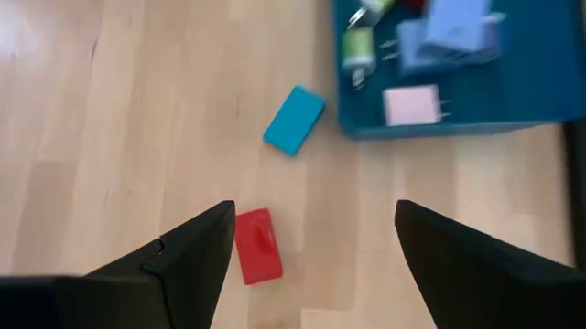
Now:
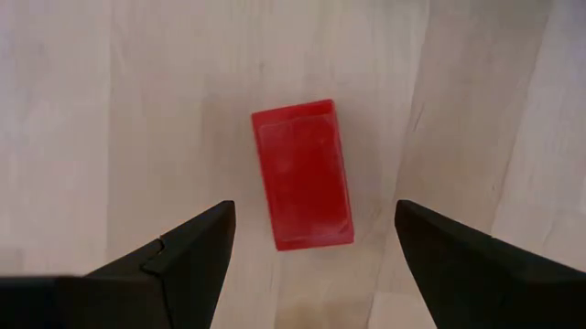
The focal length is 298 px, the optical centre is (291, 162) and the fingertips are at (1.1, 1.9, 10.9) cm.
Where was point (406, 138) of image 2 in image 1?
[305, 224]
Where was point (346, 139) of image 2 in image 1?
[276, 225]
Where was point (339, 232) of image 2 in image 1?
[275, 270]
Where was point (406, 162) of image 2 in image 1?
[306, 236]
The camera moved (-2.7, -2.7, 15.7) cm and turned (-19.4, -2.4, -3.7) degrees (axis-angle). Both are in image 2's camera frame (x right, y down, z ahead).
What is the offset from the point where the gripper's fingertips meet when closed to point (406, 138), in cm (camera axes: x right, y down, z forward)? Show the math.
Match in image 1: (305, 224)
Lens distortion: small
With the camera's turn undone = (305, 224) rotated by (19.4, 2.4, 3.7) degrees = (317, 123)
Parallax in x = 317 - 406 = -89 px
Pixels from centre = 317 - 291 = 26 px
Depth = (focal length * move right - pixels from centre * move ahead) / parallax = (298 * (-2.7) - 26 * 15.7) / (-89) = (-804.6 - 408.2) / (-89) = -1212.8 / (-89) = 13.6 cm
Right of the camera = (x - centre x) * depth / focal length = (406 - 291) * 13.6 / 298 = 5.2 cm
Down from the camera = (y - centre y) * depth / focal length = (138 - 162) * 13.6 / 298 = -1.1 cm
Offset = (right, down, depth) - fingertips = (5.2, -1.1, 13.6) - (1.1, 1.9, 10.9) = (4.1, -3.0, 2.7) cm
Would the fingertips close on that exact spot? no
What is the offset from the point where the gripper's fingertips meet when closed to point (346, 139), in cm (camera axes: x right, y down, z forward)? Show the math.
Match in image 1: (276, 225)
Lens distortion: small
With the camera's turn undone = (276, 225) rotated by (19.4, 2.4, 3.7) degrees = (288, 122)
Parallax in x = 288 - 346 = -58 px
Pixels from centre = 288 - 291 = -3 px
Depth = (focal length * move right - pixels from centre * move ahead) / parallax = (298 * (-2.7) - (-3) * 15.7) / (-58) = (-804.6 - (-47.1)) / (-58) = -757.5 / (-58) = 13.1 cm
Right of the camera = (x - centre x) * depth / focal length = (346 - 291) * 13.1 / 298 = 2.4 cm
Down from the camera = (y - centre y) * depth / focal length = (139 - 162) * 13.1 / 298 = -1.0 cm
Offset = (right, down, depth) - fingertips = (2.4, -1.0, 13.1) - (1.1, 1.9, 10.9) = (1.3, -2.9, 2.2) cm
Would the fingertips close on that exact spot? no
